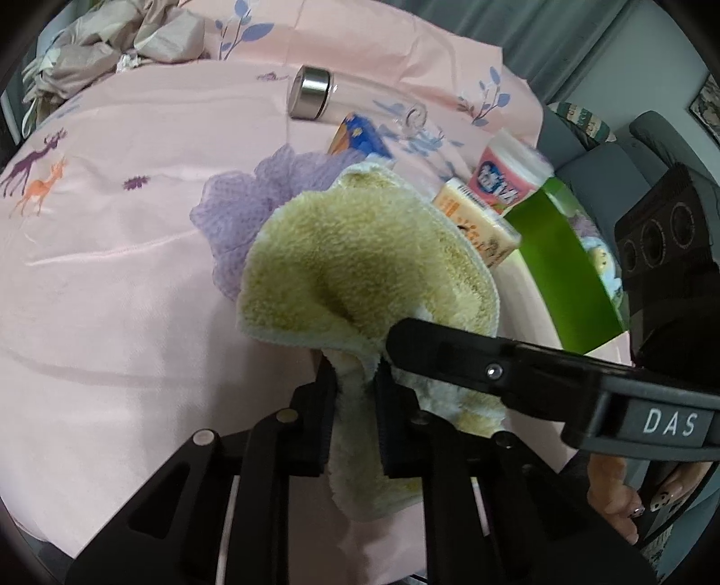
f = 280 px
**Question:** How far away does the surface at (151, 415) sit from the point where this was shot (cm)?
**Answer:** 8.9 cm.

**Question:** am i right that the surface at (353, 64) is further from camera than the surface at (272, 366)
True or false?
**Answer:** True.

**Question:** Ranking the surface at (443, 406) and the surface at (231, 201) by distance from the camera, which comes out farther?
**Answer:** The surface at (231, 201).

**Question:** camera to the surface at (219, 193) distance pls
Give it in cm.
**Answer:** 14.3 cm.

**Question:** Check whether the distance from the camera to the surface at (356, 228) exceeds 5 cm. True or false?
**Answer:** True.

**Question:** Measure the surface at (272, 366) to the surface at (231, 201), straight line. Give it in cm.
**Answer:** 9.3 cm.

